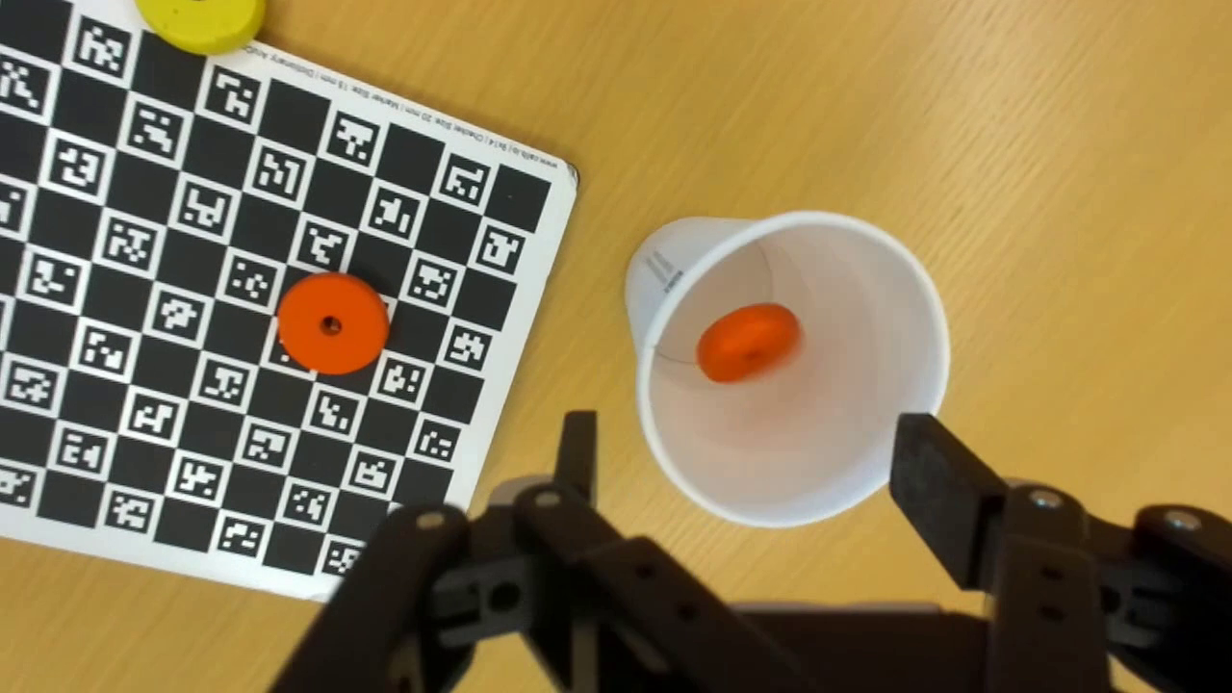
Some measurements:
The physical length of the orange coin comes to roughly 4.2 cm.
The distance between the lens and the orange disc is 25.1 cm.
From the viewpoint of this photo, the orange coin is 27.4 cm away.
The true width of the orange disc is 3.8 cm.
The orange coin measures 2.7 cm across.
